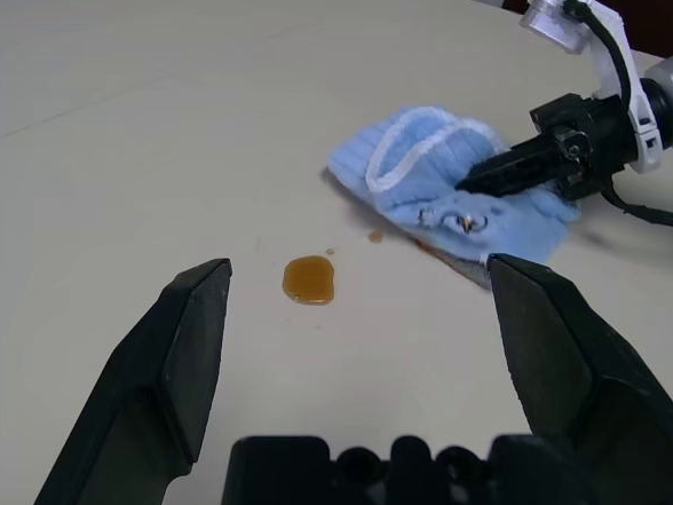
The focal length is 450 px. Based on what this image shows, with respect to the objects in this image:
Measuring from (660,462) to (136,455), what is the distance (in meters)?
0.083

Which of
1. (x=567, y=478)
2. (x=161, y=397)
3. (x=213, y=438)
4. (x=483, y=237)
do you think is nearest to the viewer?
(x=567, y=478)

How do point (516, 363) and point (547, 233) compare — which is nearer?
point (516, 363)

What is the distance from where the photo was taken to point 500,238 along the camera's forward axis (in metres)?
0.296

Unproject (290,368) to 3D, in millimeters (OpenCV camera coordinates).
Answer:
(-25, 61, 238)

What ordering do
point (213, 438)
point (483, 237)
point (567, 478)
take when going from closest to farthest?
point (567, 478) < point (213, 438) < point (483, 237)

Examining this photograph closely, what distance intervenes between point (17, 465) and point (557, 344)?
0.718 feet

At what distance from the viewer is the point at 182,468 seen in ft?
0.288

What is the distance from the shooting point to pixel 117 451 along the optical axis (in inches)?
2.77

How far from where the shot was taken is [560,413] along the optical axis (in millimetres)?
85

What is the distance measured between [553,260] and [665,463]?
0.277 m

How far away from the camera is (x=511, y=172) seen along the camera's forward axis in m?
0.310

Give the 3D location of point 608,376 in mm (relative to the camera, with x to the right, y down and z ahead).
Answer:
(45, 20, 75)

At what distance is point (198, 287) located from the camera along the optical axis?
100 mm

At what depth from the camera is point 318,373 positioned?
238 millimetres

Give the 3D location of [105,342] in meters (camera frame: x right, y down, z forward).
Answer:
(-0.122, 0.048, 0.235)

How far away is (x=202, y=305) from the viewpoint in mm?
101

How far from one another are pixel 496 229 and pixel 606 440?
8.97 inches

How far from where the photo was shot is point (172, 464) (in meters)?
0.086

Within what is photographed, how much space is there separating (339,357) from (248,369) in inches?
1.92

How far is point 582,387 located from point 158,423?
0.248ft

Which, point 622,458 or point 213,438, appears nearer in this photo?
point 622,458

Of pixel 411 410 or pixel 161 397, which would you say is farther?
pixel 411 410
